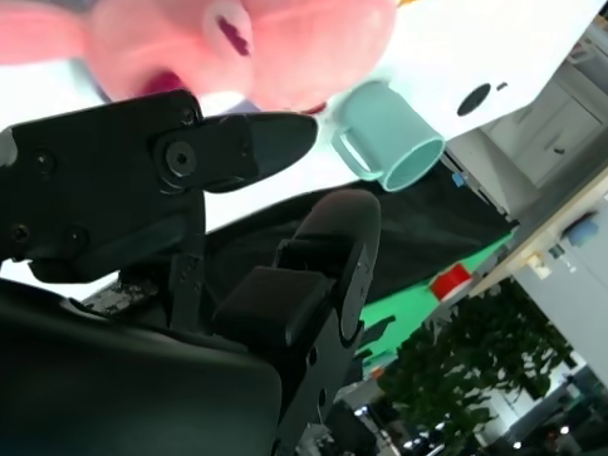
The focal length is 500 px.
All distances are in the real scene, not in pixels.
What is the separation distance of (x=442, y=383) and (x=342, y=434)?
3.641 feet

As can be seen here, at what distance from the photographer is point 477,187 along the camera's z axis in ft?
3.753

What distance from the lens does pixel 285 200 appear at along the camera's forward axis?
2.086 ft

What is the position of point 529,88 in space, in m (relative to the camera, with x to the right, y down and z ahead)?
(0.352, -0.217, 0.788)

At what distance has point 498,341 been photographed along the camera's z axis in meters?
3.615

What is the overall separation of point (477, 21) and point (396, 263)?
0.532 m

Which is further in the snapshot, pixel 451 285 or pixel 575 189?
pixel 575 189

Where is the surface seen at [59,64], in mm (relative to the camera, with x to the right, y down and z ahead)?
(-150, -100, 305)

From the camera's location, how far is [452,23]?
52.8 cm

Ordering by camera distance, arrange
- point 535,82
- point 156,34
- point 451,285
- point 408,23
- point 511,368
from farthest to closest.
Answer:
point 511,368 → point 451,285 → point 535,82 → point 408,23 → point 156,34

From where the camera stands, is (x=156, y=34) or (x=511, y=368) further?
(x=511, y=368)

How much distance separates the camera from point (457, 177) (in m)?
1.117

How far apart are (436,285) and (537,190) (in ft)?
3.807

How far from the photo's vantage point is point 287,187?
602 mm

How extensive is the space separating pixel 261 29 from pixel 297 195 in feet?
1.262

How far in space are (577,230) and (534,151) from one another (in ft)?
1.185

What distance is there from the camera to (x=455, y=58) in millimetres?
590

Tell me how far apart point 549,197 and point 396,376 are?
2225mm

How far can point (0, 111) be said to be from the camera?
305mm

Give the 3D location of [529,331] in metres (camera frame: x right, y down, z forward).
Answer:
(1.612, 0.739, 3.521)

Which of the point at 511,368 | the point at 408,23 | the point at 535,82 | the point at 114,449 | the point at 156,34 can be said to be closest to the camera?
the point at 114,449

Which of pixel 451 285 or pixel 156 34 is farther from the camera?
pixel 451 285

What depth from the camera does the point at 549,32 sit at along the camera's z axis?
0.674 meters
